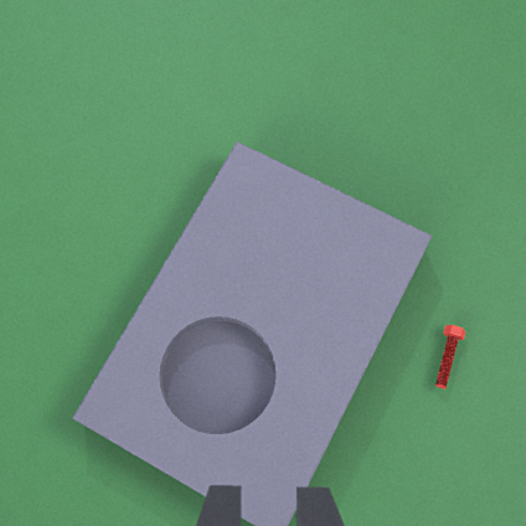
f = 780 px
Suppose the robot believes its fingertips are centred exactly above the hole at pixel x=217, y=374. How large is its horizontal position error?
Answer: ~0.032m
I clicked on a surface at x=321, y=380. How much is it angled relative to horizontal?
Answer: ~0 deg
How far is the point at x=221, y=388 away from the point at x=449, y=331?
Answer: ~0.061m
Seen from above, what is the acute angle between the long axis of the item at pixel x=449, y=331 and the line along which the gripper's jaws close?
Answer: ~73 deg
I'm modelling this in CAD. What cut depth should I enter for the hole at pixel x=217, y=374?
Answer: ~0.006m
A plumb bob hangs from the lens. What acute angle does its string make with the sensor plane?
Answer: ~74 deg
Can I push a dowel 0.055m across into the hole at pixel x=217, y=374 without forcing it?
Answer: No
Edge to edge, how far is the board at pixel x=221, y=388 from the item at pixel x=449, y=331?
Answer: ~0.013m
